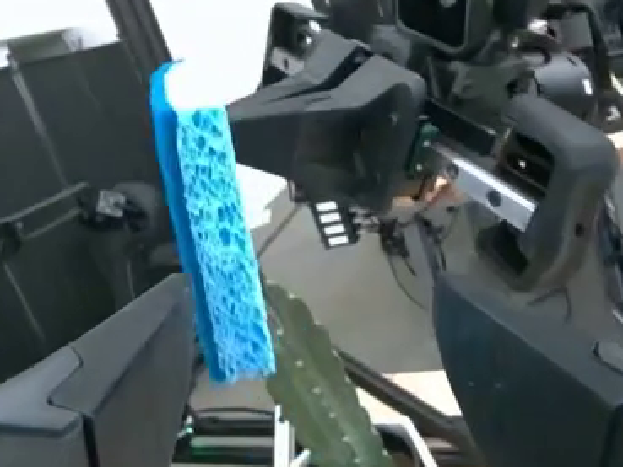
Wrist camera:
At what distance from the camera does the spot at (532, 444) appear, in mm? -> Roughly 78mm from the viewpoint.
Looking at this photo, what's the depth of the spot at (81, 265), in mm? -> The spot at (81, 265) sits about 2976mm away.
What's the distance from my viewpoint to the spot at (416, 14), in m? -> About 0.228m from the camera.
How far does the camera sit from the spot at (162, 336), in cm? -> The depth is 8.1cm.
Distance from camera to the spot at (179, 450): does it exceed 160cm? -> No
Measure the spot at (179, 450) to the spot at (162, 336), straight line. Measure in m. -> Best guess: 0.871m.
